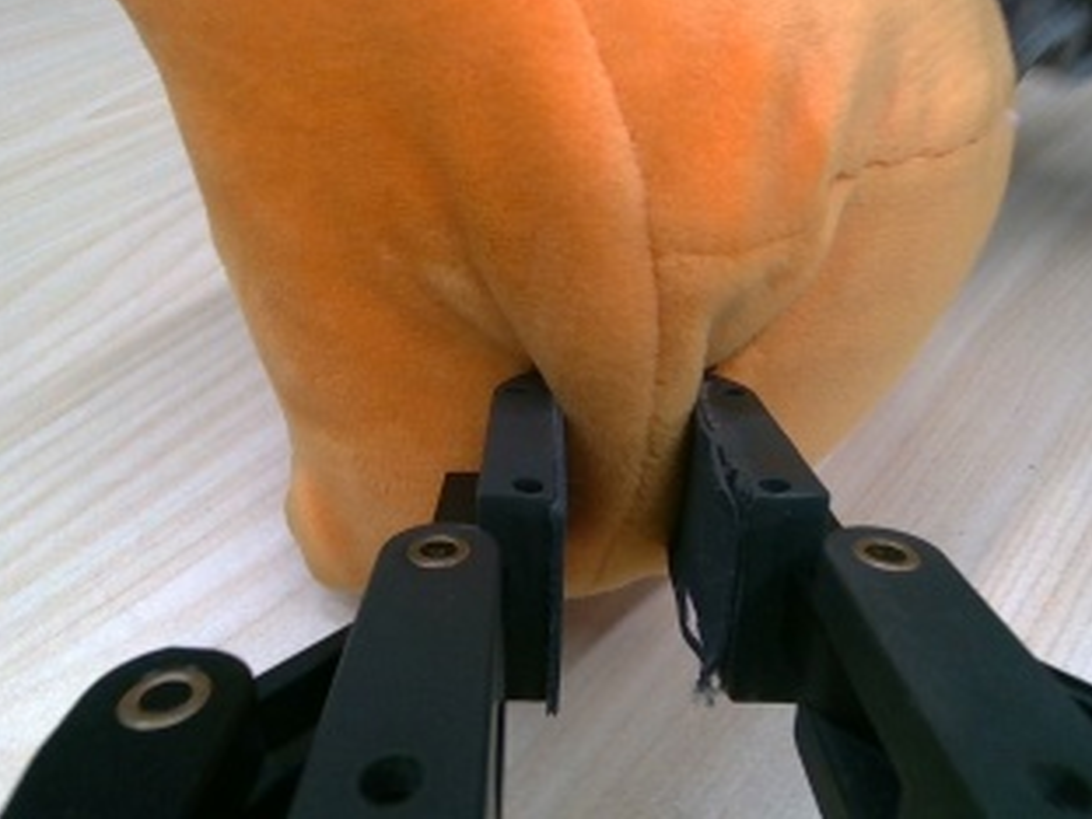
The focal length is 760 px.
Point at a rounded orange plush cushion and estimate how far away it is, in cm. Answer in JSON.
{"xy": [607, 180], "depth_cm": 7.8}
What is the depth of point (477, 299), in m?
0.09
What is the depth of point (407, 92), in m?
0.09
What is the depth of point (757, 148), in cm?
9.5
